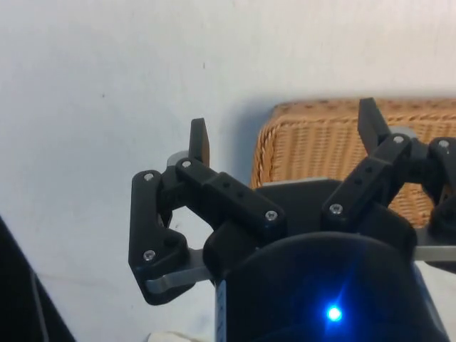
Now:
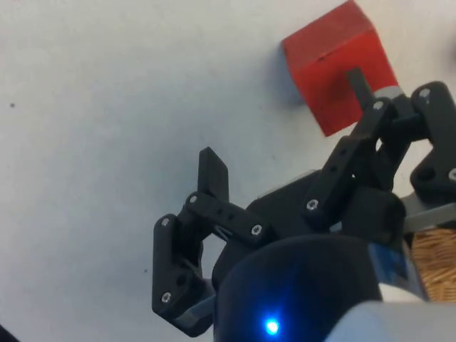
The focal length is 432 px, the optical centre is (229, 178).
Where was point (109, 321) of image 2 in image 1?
[56, 144]
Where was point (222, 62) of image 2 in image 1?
out of view
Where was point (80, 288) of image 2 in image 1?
[38, 103]
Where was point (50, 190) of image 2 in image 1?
out of view
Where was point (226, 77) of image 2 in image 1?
out of view
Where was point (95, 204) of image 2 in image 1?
[76, 15]
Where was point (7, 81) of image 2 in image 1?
out of view
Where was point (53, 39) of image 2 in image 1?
out of view
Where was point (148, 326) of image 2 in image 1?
[91, 156]
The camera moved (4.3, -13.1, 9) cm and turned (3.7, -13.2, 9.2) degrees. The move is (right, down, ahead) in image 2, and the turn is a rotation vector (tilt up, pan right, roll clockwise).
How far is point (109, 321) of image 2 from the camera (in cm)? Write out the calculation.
In image 1: (56, 144)
Lens distortion: small
Without the rotation = (56, 144) rotated by (-3.7, 13.2, -9.2) degrees = (162, 192)
Parallax in y = 192 − 321 = -129 px
Pixels from centre = 192 − 178 = 14 px
Depth = (focal length × move down − pixels from centre × move ahead) ÷ parallax = (432 × (-13.1) − 14 × 9) ÷ (-129) = (-5659.2 − 126) ÷ (-129) = -5785.2 ÷ (-129) = 44.8 cm
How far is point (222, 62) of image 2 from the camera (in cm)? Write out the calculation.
In image 1: out of view, so can't triangulate
Estimated depth ≈ 28.6 cm
